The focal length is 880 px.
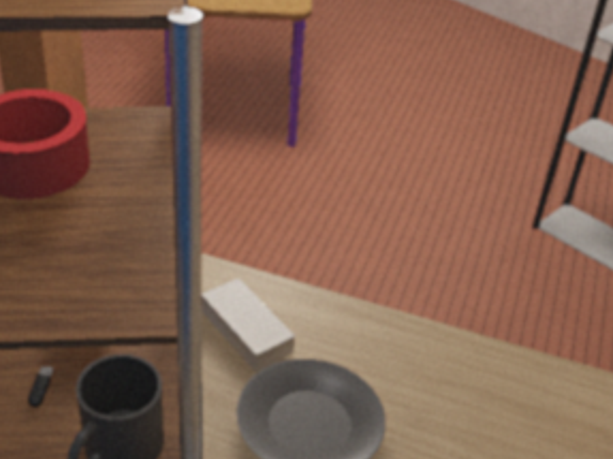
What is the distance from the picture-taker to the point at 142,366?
81.5 cm

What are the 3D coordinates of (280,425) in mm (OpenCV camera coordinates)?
(-29, 194, 873)

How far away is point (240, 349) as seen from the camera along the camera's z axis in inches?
37.02

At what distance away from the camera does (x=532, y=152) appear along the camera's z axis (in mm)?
2841

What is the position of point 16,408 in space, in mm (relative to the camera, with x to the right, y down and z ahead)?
(-291, 178, 854)

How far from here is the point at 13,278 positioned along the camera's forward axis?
647 mm

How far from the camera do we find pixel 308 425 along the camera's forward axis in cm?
87.6

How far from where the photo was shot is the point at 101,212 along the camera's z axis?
0.717 metres

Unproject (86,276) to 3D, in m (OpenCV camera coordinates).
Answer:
(-0.169, 0.036, 0.656)

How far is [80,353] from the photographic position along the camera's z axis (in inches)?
36.13

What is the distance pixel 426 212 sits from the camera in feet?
8.390

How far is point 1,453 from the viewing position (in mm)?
812
